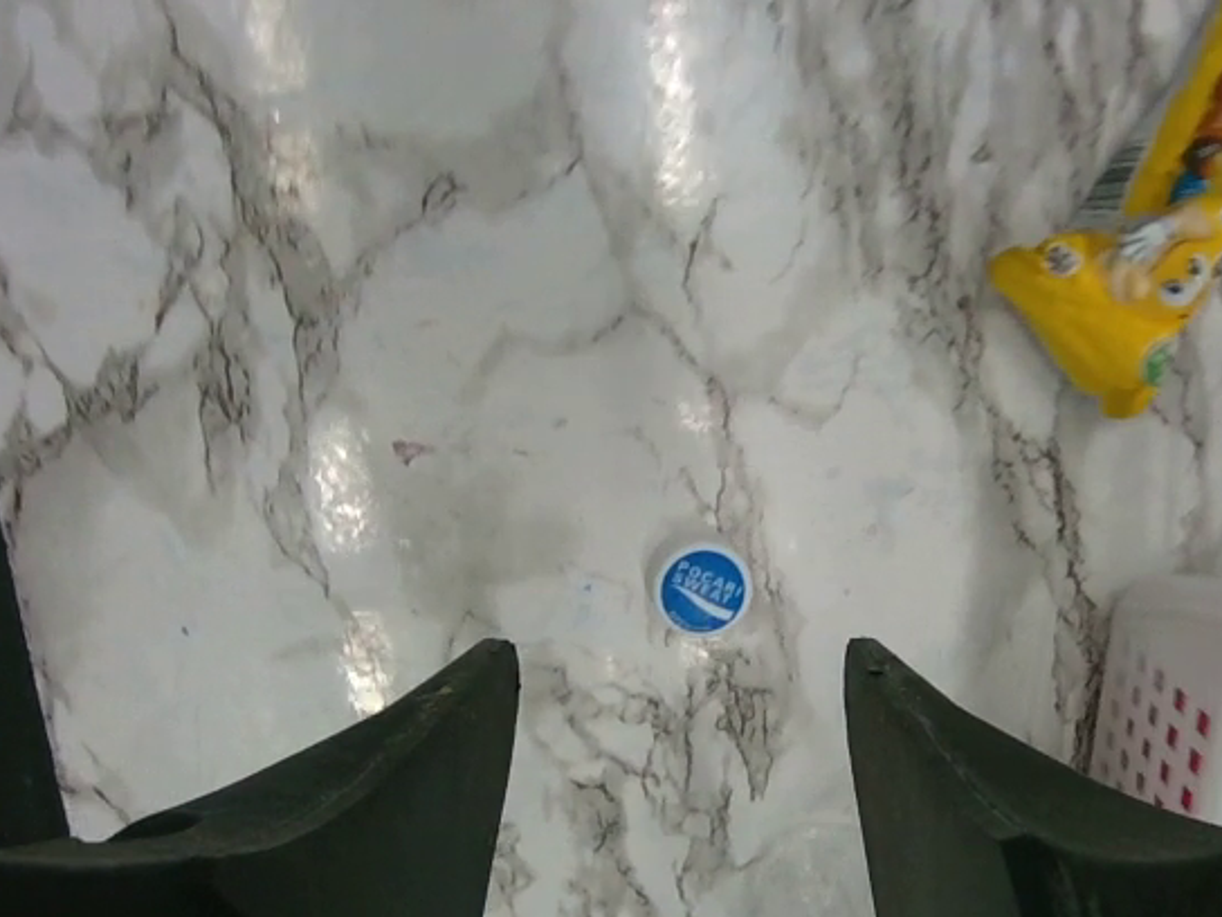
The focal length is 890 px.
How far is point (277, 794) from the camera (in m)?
0.085
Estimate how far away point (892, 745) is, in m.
0.105
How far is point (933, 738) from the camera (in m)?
0.097
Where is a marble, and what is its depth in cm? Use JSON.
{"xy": [441, 270], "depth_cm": 23.7}
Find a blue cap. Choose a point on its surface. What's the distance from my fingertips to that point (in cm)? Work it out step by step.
Where the fingertips would meet: at (677, 661), depth ≈ 14.9 cm
Blue cap: at (704, 589), depth ≈ 25.4 cm
Ahead = object depth - fingertip depth = 25.4 - 14.9 = 10.5 cm
Right of the fingertips ≈ 0.3 cm
Down from the fingertips ≈ -0.7 cm
Total distance = sqrt(ahead^2 + right^2 + down^2) = sqrt(10.5^2 + 0.3^2 + (-0.7)^2) = 10.5 cm
